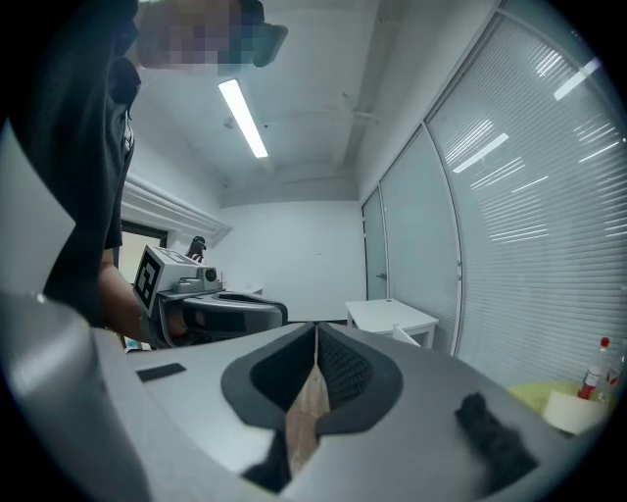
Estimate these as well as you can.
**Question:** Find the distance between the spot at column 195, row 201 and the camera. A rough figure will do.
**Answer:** 2.3 m

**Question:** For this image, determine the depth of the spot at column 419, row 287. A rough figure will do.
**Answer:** 1.2 m

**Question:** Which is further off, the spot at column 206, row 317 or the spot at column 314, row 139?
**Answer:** The spot at column 314, row 139

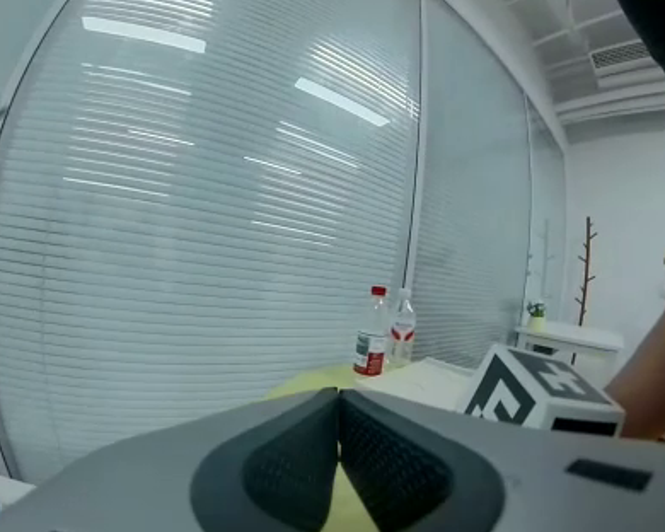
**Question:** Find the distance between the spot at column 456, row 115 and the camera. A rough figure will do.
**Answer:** 1.0 m

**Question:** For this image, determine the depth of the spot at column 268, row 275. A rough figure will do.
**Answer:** 0.6 m

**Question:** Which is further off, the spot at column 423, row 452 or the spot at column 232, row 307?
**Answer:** The spot at column 232, row 307

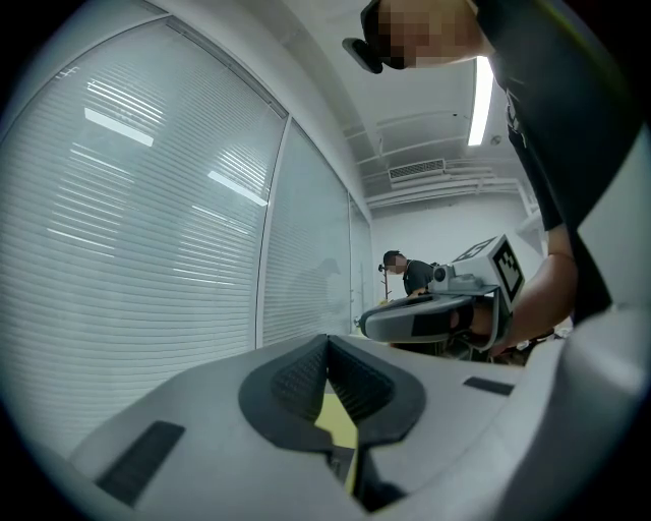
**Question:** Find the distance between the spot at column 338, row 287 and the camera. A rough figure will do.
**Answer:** 1.4 m

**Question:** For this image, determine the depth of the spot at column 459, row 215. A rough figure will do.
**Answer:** 2.5 m

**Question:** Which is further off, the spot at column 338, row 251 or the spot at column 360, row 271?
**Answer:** The spot at column 360, row 271

